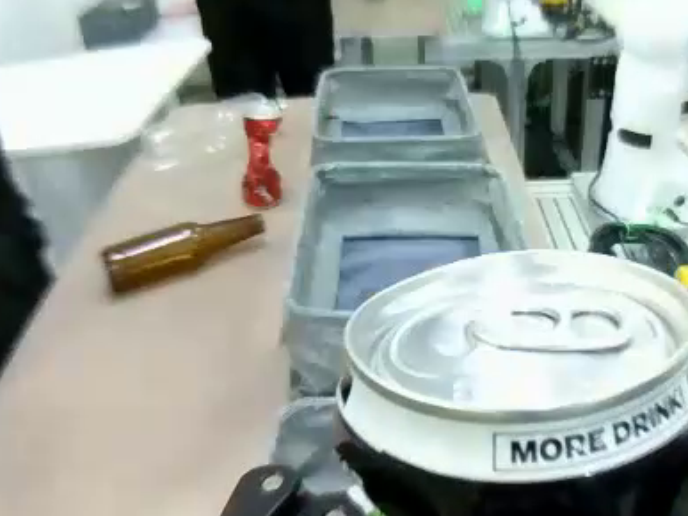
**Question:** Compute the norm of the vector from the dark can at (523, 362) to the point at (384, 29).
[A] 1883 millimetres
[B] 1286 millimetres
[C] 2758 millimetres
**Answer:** [A]

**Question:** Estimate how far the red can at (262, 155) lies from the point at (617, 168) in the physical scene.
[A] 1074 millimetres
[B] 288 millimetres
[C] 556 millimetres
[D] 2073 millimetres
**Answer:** [C]

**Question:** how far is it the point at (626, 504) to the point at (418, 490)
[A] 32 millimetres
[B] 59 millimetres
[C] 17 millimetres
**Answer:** [A]

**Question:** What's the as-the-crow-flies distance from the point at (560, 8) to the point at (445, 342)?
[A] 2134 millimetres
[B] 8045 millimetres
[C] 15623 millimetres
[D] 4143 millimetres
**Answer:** [A]

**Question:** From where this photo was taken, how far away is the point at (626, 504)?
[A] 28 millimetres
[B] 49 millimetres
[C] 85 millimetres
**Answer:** [C]

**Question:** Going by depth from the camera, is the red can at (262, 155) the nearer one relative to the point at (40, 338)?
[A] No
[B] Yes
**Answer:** [A]

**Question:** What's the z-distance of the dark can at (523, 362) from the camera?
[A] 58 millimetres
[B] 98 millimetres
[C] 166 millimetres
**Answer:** [B]

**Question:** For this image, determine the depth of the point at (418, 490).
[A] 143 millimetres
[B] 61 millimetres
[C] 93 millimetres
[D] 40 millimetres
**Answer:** [C]

